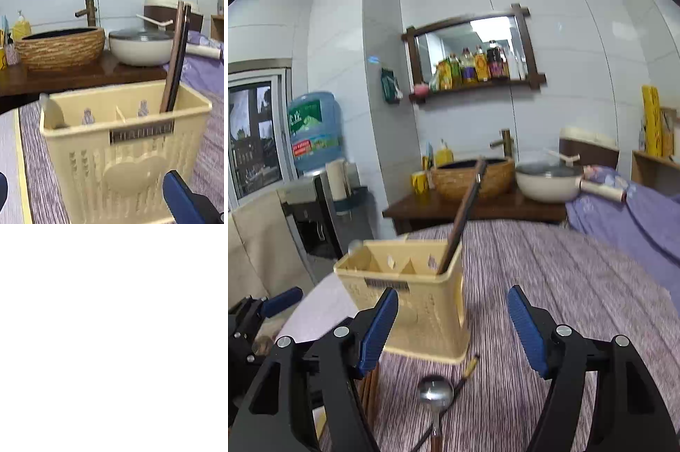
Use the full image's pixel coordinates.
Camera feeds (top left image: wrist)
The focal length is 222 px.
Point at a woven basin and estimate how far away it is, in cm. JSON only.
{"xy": [61, 53], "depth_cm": 76.4}
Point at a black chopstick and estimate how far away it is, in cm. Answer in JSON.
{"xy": [182, 55], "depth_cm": 21.2}
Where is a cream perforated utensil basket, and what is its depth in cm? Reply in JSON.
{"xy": [132, 164], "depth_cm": 17.3}
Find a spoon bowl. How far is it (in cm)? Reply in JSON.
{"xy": [50, 107], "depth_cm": 19.8}
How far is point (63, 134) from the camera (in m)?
0.152
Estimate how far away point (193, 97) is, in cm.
18.9
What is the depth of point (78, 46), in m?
0.770
